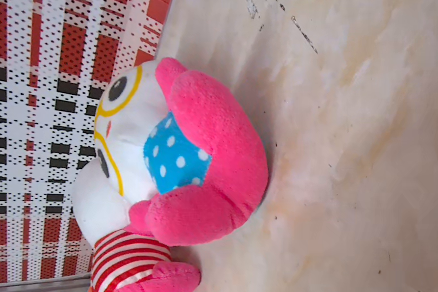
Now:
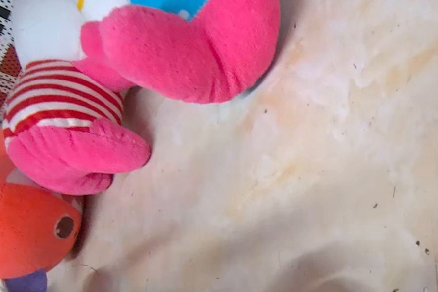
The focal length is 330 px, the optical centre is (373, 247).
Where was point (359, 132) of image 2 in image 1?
[349, 216]
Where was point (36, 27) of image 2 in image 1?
[93, 214]
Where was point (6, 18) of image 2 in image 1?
[62, 200]
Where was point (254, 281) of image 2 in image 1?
out of view
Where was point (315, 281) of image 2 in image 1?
out of view
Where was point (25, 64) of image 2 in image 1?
[93, 241]
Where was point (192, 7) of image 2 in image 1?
[200, 173]
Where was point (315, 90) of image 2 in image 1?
[306, 192]
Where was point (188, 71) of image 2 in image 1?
[212, 221]
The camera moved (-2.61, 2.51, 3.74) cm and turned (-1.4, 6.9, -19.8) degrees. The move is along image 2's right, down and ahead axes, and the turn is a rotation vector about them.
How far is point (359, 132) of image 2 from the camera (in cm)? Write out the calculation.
Match in image 1: (349, 216)
Lens distortion: small, but non-square pixels can throw off triangulation
Estimated depth: about 17.8 cm
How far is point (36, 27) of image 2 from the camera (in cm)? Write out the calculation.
Match in image 1: (93, 214)
Lens distortion: small, but non-square pixels can throw off triangulation
Estimated depth: about 27.6 cm
